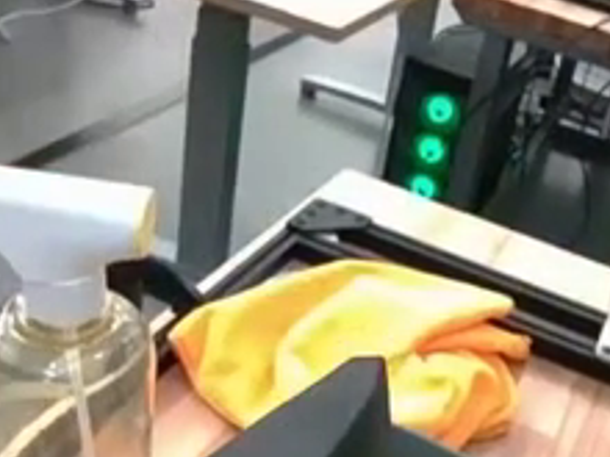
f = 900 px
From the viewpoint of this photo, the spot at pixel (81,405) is 39.1 centimetres away.
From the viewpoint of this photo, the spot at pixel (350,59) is 360.7 centimetres away.
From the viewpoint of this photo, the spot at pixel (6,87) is 312.6 centimetres away.
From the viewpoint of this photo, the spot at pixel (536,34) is 173.1 centimetres away.
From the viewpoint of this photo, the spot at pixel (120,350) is 39.6 centimetres away.
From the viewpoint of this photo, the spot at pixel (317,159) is 292.3 centimetres away.
